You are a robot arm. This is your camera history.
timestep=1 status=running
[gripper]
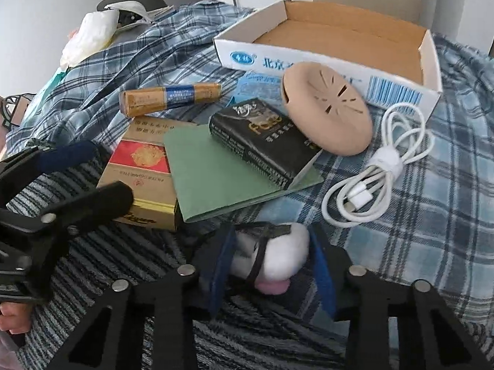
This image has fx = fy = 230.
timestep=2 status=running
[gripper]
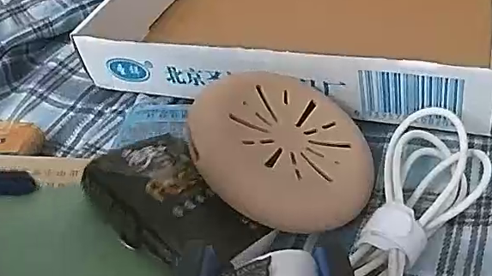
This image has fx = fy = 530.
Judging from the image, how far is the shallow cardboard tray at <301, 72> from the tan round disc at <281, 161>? around 5.3 cm
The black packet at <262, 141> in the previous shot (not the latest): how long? around 6.4 cm
